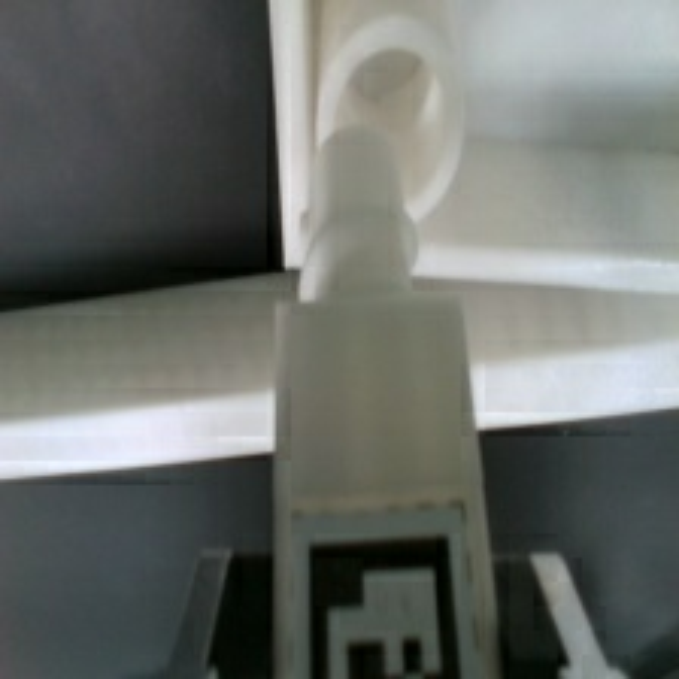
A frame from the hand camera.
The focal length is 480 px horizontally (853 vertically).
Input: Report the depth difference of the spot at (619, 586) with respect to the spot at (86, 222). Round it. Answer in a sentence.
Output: The spot at (619, 586) is farther from the camera than the spot at (86, 222) by 12 cm.
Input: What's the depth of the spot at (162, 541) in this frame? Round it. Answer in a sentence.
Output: The range from the camera to the spot at (162, 541) is 27 cm.
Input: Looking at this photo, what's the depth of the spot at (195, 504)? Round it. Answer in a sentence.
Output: The spot at (195, 504) sits 25 cm from the camera.
